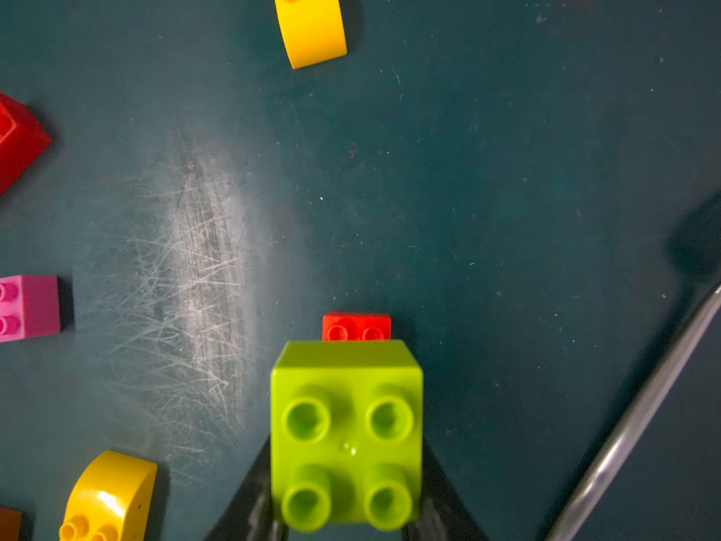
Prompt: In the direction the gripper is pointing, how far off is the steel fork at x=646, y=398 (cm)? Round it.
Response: 4 cm

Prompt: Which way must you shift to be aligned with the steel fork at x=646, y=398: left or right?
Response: right

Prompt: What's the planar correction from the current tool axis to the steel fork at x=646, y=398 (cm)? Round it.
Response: 14 cm to the right; 3 cm down

